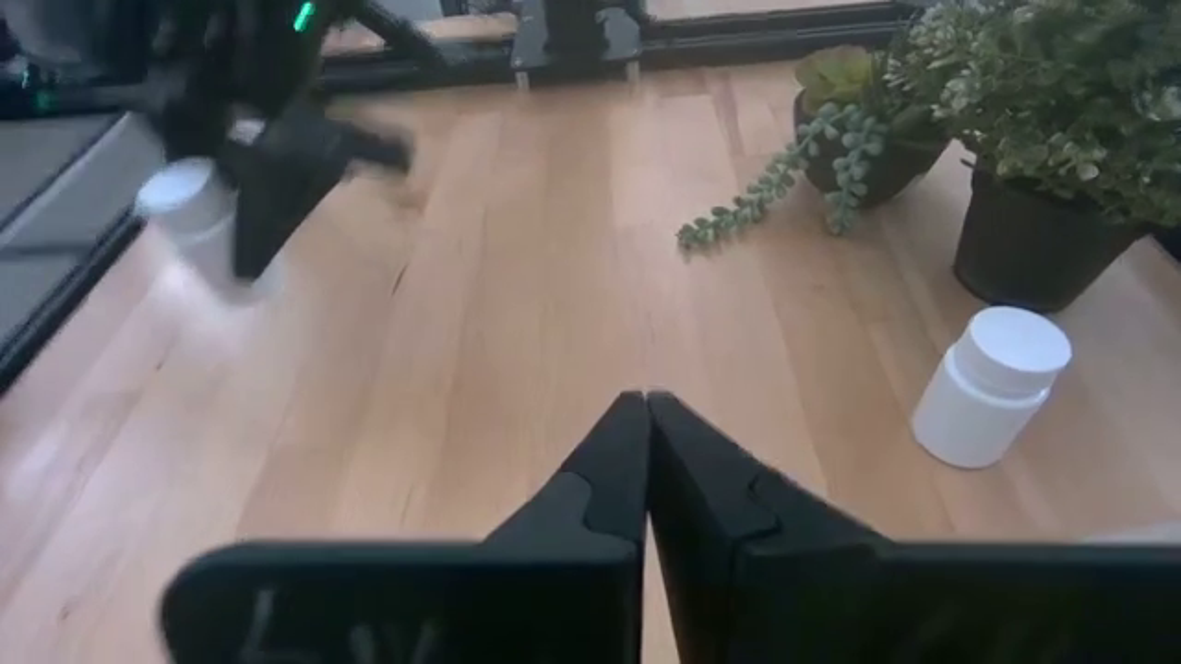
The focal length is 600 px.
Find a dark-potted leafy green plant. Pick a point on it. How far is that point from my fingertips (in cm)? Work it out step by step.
Where the fingertips would meet: at (648, 434), depth ≈ 10.9 cm
Dark-potted leafy green plant: at (868, 146), depth ≈ 35.3 cm
Ahead = object depth - fingertip depth = 35.3 - 10.9 = 24.4 cm
Right of the fingertips ≈ 15.4 cm
Down from the fingertips ≈ -12.9 cm
Total distance = sqrt(ahead^2 + right^2 + down^2) = sqrt(24.4^2 + 15.4^2 + (-12.9)^2) = 31.6 cm
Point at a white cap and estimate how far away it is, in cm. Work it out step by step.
Position in the image: (1010, 347)
Edge pixels: (986, 391), (1036, 316)
Size in the image = sqrt((1036 - 986)^2 + (391 - 316)^2) = 90 px
Real size ≈ 3.8 cm
Distance = focal length * real size / size in the image = 600 * 3.8 / 90 = 25.3 cm
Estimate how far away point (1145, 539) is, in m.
0.250
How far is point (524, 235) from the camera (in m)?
0.424
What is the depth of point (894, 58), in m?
0.307
